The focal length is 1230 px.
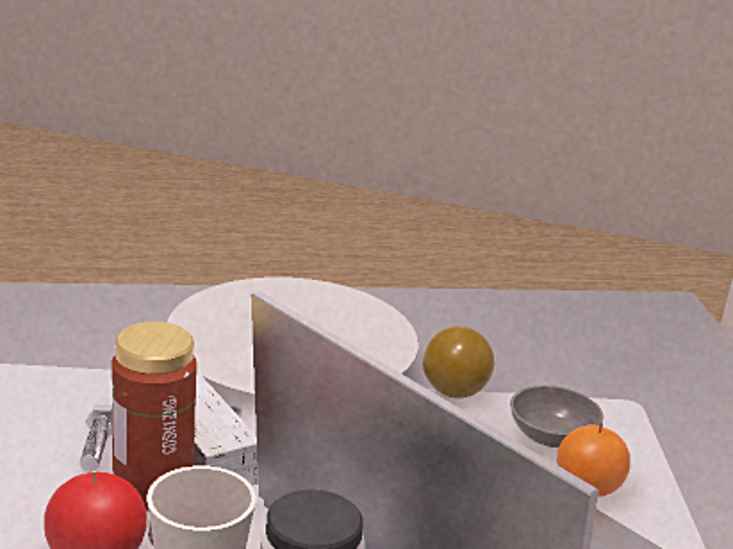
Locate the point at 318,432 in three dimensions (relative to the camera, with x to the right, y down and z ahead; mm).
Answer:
(-34, 112, 872)

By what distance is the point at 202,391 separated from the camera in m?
1.040

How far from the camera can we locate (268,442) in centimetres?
92.8

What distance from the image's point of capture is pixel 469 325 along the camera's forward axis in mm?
1288

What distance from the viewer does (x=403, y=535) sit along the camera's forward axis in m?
0.837

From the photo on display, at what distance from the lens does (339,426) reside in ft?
2.788

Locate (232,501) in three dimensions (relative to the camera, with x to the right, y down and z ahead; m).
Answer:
(-0.094, 0.159, 0.855)

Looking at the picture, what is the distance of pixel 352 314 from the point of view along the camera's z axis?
1.258m

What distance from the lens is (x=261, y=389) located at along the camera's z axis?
91.0cm

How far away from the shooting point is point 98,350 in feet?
3.847

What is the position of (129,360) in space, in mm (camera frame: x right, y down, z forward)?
(-173, 63, 894)

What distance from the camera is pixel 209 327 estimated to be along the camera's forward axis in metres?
1.211

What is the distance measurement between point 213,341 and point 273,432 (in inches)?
11.44
